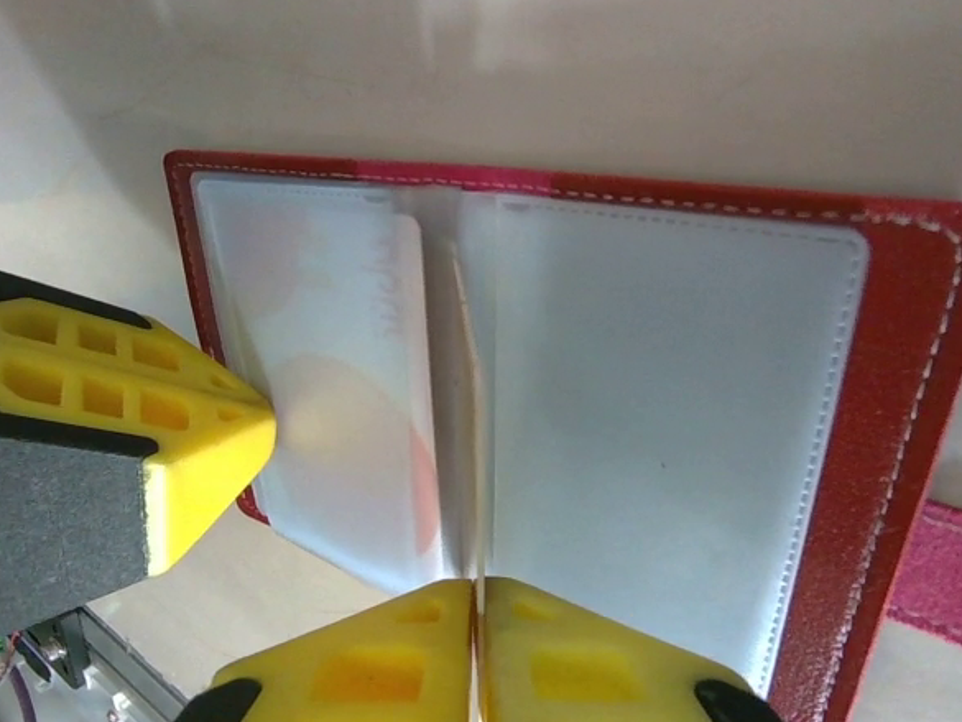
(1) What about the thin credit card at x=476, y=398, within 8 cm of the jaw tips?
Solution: yes
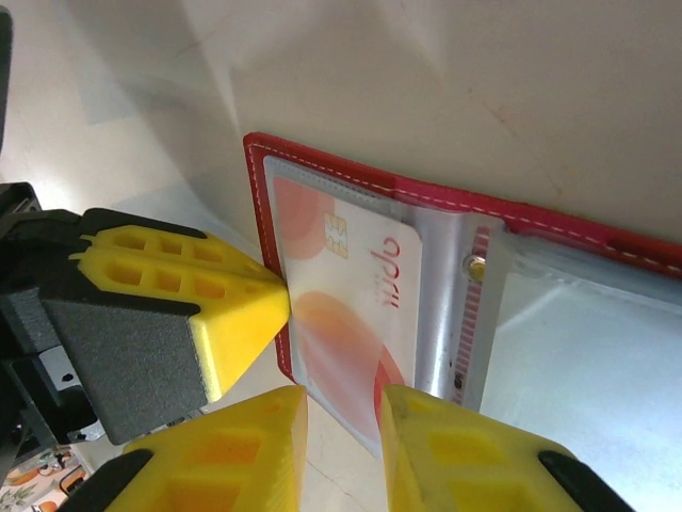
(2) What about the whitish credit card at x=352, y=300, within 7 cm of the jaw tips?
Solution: yes
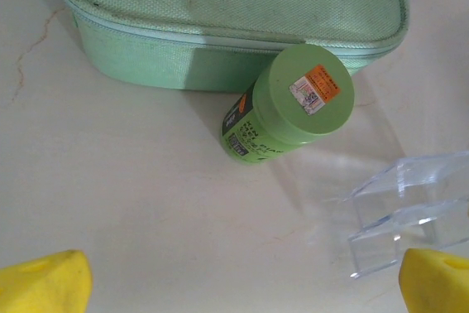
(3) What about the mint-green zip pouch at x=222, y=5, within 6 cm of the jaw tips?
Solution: no
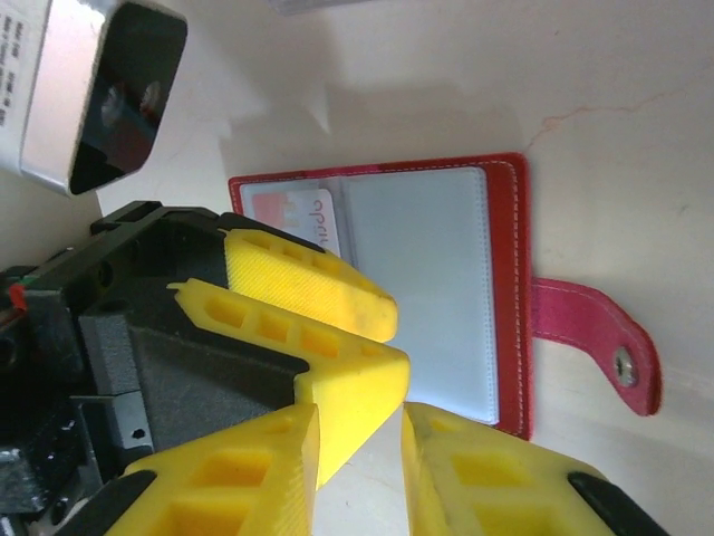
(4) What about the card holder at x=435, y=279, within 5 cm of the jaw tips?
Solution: no
